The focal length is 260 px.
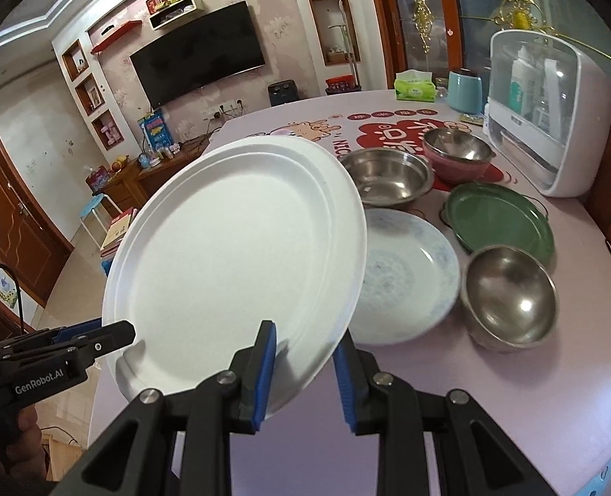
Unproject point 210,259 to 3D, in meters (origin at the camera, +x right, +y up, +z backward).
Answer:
(-0.069, -0.008, -0.178)

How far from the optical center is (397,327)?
0.237m

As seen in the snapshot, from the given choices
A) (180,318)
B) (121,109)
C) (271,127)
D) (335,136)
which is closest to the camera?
(180,318)

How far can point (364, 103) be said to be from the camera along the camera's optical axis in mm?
720

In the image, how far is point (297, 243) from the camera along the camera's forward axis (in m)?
0.156

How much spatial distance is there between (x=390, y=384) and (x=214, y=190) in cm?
19.9

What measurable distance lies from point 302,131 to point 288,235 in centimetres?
55.3

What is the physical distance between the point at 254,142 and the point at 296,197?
0.213ft

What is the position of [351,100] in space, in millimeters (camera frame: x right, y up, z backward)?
(157, 504, -765)

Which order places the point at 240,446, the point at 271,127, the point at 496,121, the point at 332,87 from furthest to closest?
the point at 332,87 > the point at 271,127 > the point at 496,121 > the point at 240,446

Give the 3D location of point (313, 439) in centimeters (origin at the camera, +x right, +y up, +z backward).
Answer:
(0.7, -16.9, -18.1)

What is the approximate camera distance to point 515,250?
19.8 centimetres

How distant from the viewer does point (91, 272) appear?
5.912 ft

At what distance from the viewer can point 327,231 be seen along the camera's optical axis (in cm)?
14.1

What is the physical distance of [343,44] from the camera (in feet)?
4.970

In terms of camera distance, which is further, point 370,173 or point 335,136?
point 335,136

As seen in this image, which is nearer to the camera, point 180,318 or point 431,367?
point 180,318

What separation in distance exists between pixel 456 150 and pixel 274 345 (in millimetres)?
432

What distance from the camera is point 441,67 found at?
1.016 m

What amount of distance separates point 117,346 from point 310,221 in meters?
0.163

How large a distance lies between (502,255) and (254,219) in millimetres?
238

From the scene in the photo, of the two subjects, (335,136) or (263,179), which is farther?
(335,136)

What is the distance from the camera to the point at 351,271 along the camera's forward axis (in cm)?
11.1
